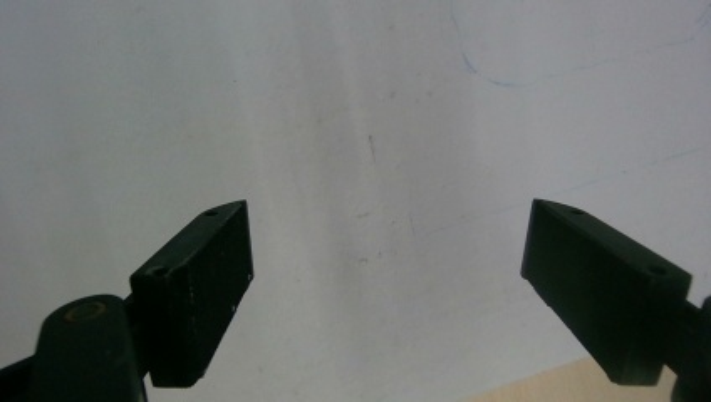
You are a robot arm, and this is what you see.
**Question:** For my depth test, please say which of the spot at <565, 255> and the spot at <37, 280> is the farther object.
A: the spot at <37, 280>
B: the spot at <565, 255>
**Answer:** A

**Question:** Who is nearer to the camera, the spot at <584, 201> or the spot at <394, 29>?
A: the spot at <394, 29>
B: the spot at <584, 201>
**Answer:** A

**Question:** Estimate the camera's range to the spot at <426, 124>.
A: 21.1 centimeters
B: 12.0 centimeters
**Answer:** A

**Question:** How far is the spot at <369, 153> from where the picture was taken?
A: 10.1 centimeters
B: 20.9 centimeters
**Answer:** B

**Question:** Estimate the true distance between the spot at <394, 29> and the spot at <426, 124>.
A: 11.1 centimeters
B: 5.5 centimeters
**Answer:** B

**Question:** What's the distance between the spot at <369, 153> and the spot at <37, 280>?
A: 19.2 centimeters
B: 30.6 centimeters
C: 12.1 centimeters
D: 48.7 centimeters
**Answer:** A

